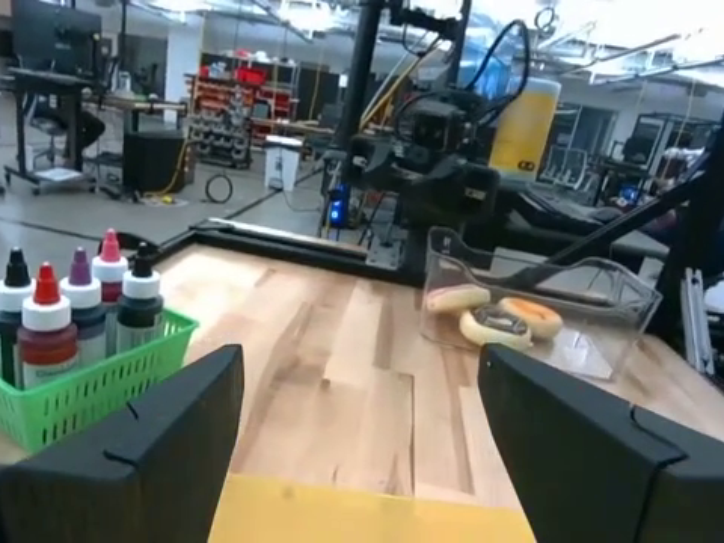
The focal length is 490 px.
I'm aiming for the green basket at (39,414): left or right from here? Reply in plain English.
Left for the green basket.
What forward distance along the tool axis separates the fingertips from the green basket? Reply in plain English.
It's 6 inches.
